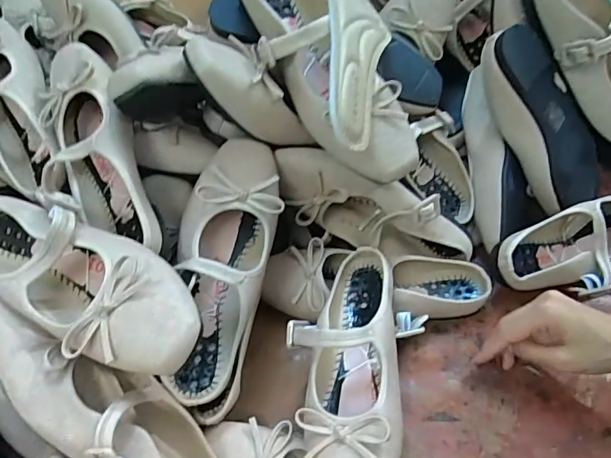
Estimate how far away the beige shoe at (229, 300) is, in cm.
43.1
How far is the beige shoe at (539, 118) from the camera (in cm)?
51.4
